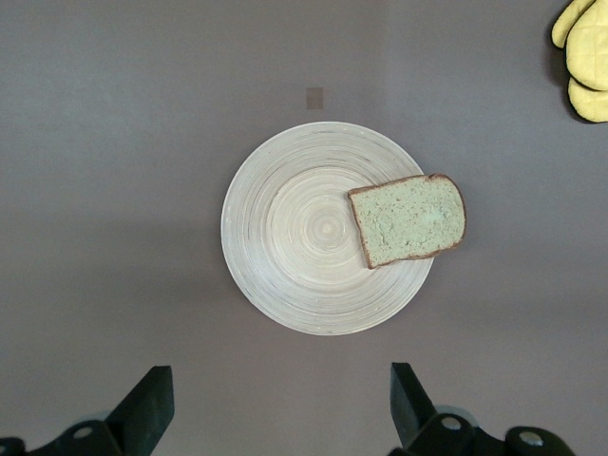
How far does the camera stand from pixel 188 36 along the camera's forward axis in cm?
51.1

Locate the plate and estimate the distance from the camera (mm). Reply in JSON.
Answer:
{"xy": [305, 237], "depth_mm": 544}

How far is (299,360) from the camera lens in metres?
0.584

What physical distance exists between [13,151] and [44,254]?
158 mm

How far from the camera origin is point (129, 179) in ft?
1.783

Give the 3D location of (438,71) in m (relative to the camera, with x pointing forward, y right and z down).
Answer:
(0.511, 0.184, -0.224)

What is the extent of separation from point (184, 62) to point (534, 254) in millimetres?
581

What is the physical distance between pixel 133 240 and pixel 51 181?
14.8 cm

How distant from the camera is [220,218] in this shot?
0.554m

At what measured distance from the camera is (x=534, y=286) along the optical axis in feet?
1.818

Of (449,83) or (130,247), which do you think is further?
(130,247)

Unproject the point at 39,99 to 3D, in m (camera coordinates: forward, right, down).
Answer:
(0.527, -0.387, -0.192)

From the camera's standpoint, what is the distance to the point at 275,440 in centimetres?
60.5

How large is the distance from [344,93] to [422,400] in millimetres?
474

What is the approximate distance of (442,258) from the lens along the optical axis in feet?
1.817

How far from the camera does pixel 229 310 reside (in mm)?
574

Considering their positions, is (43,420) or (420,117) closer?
(420,117)

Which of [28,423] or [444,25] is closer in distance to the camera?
[444,25]
